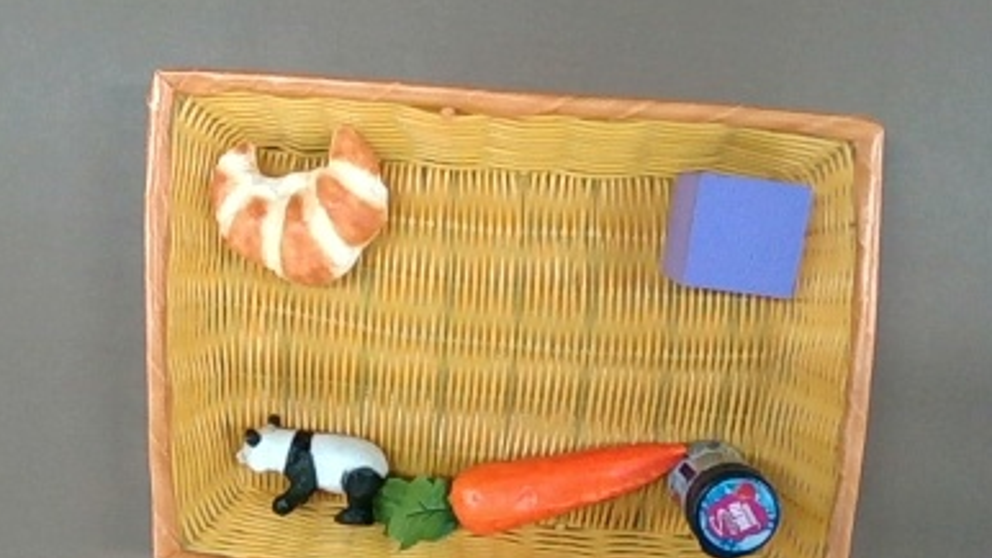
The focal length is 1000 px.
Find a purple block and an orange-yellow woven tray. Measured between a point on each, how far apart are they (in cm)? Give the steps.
Purple block: pixel (741, 235), depth ~ 53.2 cm
Orange-yellow woven tray: pixel (181, 335), depth ~ 57.8 cm
Gap across the image ~ 31.6 cm
Depth gap = 57.8 - 53.2 = 4.6 cm
Straight-line distance = sqrt(gap across the image**2 + depth gap**2) = sqrt(31.6**2 + 4.6**2) = 31.9 cm
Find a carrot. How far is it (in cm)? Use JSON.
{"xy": [561, 489], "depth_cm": 59.1}
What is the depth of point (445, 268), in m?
0.602
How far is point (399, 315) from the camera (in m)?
0.608
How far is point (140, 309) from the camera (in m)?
0.617
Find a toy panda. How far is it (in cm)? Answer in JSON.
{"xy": [309, 466], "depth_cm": 59.5}
